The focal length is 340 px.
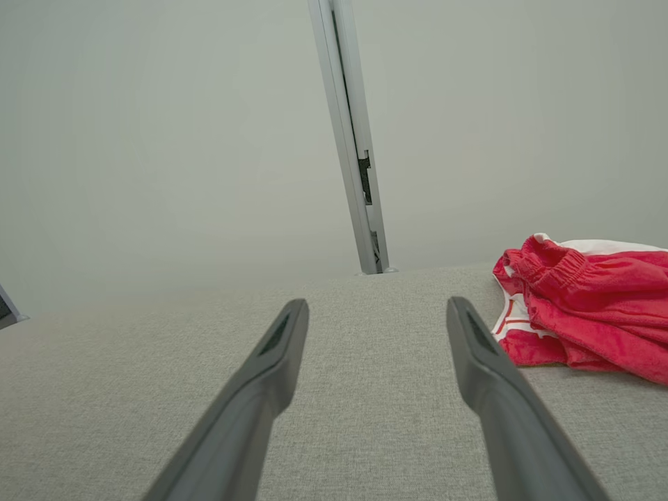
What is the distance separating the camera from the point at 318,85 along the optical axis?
673mm

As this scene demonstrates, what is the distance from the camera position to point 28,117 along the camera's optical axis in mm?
784

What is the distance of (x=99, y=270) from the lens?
898 millimetres

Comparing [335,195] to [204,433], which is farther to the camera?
[335,195]

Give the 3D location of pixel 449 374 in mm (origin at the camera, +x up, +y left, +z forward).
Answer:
(-99, -92, 259)

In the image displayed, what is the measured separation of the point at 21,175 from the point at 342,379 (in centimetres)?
94.3

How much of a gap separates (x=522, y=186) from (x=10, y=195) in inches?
45.14

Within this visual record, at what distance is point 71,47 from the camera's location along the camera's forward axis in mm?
719

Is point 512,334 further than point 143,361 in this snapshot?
No

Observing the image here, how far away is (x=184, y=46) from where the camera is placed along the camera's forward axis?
0.687 m

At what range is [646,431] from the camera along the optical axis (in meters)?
0.181

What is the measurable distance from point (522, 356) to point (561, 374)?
0.030m

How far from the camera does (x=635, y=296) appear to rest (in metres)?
0.230

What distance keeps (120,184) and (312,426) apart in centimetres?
77.1

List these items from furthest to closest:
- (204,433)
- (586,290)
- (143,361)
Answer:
1. (143,361)
2. (586,290)
3. (204,433)

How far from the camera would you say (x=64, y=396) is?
1.123 ft

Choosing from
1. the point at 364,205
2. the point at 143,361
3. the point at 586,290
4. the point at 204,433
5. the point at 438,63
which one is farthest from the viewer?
the point at 364,205

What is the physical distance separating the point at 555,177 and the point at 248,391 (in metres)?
0.760

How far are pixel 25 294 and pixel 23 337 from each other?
55.2 centimetres

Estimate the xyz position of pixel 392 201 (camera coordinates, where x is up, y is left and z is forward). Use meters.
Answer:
(0.104, -0.124, 0.728)

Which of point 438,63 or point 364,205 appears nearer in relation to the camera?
point 438,63

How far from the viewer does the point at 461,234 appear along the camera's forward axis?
0.726 m

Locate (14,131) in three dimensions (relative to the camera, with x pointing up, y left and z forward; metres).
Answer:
(0.253, 0.683, 0.800)
